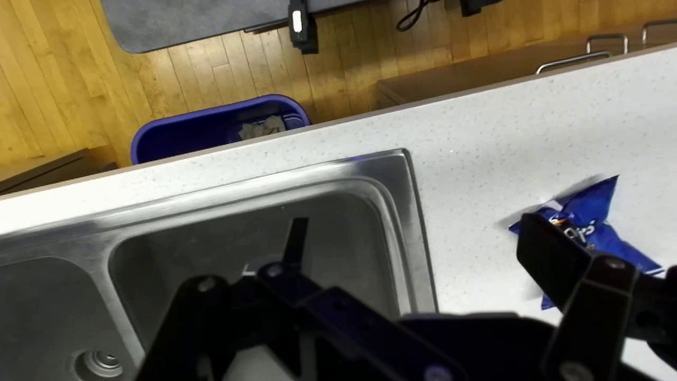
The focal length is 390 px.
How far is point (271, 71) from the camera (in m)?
1.25
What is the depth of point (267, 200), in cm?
46.9
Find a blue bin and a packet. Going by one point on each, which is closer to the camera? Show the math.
Blue bin: at (211, 113), depth: about 81.8 cm
Packet: at (597, 203), depth: about 43.4 cm
Comparison: 43.4 < 81.8
Closer to the camera: packet
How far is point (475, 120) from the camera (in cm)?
44.0
